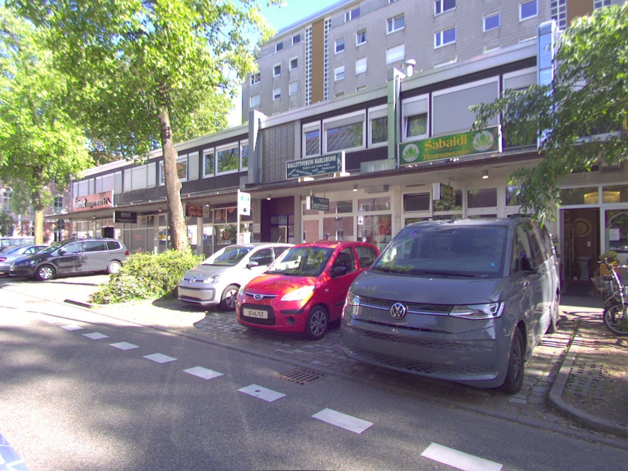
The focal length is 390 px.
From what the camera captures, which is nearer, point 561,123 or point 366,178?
point 561,123

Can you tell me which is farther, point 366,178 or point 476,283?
point 366,178

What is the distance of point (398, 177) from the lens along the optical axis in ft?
42.0

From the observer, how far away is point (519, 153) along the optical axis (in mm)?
12197

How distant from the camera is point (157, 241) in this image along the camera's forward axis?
24.3 metres

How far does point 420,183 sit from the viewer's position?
14062mm

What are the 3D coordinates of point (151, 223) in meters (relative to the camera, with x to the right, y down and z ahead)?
(-10.56, -0.77, 24.96)

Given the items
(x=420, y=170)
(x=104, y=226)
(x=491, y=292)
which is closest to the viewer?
(x=491, y=292)

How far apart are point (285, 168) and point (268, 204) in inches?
85.5

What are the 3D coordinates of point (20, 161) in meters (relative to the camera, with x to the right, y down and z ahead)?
(-16.44, -4.04, 21.09)

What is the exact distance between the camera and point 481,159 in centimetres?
1079

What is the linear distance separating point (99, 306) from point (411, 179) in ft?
33.2

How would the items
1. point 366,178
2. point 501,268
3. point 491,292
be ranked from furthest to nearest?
point 366,178
point 501,268
point 491,292

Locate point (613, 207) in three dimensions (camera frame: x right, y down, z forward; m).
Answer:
(7.92, -0.71, 10.81)

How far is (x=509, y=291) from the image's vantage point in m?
3.97

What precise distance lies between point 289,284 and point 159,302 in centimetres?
534

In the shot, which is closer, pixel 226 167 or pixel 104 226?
pixel 226 167

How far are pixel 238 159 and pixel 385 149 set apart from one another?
38.7ft

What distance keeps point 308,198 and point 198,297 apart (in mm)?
9427

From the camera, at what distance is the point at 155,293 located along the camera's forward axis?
402 inches

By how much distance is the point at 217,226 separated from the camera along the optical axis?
20.9 m

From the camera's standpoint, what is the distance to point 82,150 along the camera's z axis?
64.0ft

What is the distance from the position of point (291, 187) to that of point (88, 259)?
9.88 metres
